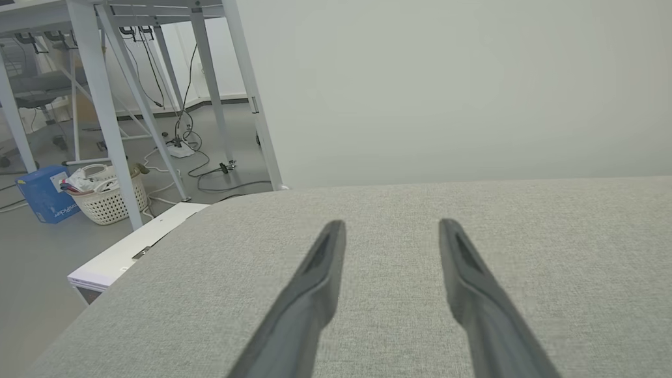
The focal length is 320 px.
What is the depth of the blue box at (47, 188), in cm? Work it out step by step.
True size ~ 22.5 cm
Edge pixels: (38, 169), (63, 220)
Apparent size = sqrt((63 - 38)**2 + (220 - 169)**2) = 57 px
Distance = focal length * true size / apparent size = 320 * 22.5 / 57 = 126.3 cm
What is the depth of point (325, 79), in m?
0.636
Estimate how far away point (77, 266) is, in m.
1.016
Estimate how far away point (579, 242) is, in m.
0.310
